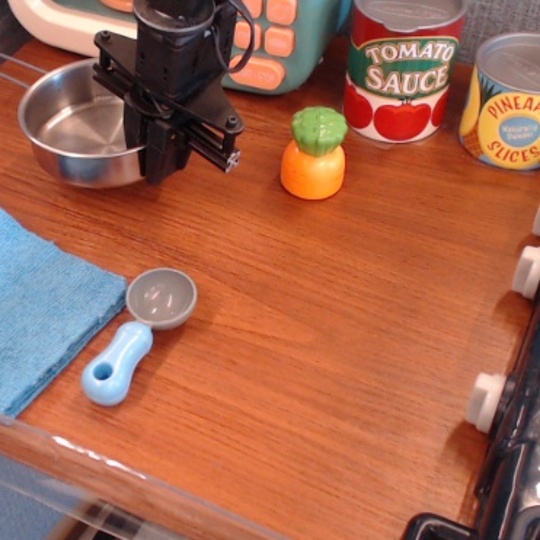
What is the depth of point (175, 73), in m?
0.440
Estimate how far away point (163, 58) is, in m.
0.438
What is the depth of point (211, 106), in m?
0.453
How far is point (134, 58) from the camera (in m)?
0.469
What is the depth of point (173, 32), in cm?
41.7
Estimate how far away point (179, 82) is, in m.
0.447
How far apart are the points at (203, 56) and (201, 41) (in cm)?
1.1
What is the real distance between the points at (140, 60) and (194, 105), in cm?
3.6
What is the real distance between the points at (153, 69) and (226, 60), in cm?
4.5
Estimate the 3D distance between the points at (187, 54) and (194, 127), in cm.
4.4
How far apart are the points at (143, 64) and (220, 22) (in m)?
0.044
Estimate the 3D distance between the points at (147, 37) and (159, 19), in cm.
2.0
